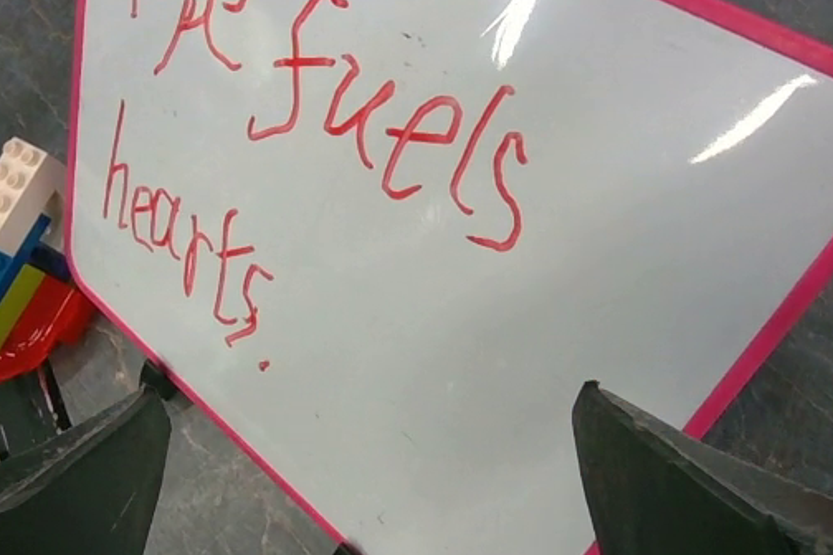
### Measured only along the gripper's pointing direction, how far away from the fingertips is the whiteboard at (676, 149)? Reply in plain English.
The fingertips would draw level with the whiteboard at (676, 149) after a forward move of 0.085 meters.

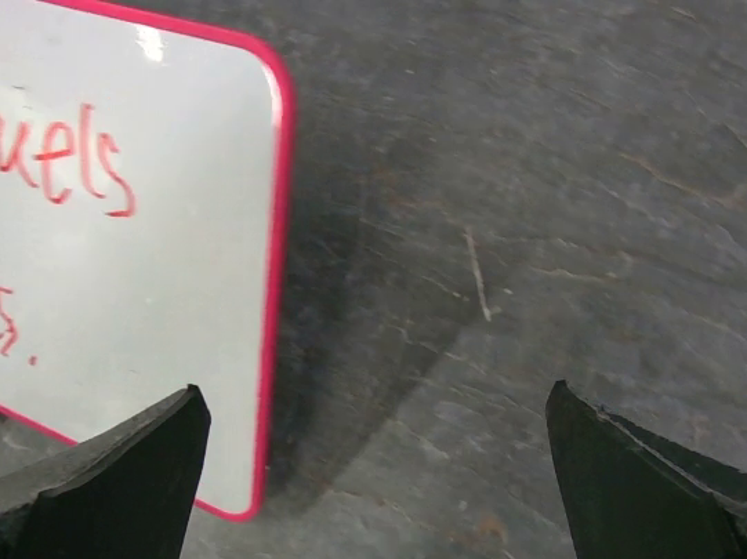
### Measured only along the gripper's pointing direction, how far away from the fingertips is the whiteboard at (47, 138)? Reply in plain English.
The fingertips would draw level with the whiteboard at (47, 138) after a forward move of 0.183 meters.

